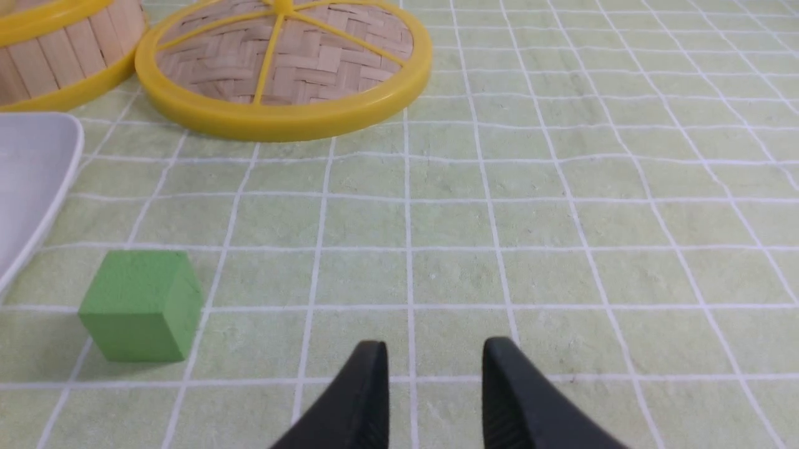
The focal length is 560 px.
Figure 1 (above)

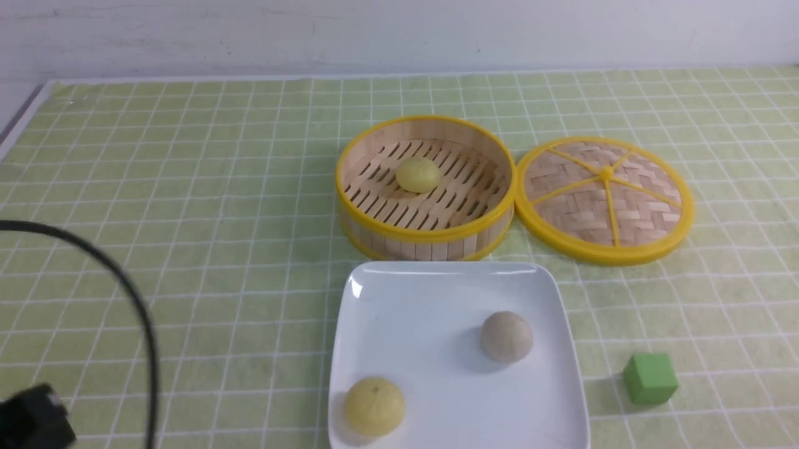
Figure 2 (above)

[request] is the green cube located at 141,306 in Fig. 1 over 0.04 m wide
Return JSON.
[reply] {"result": true}
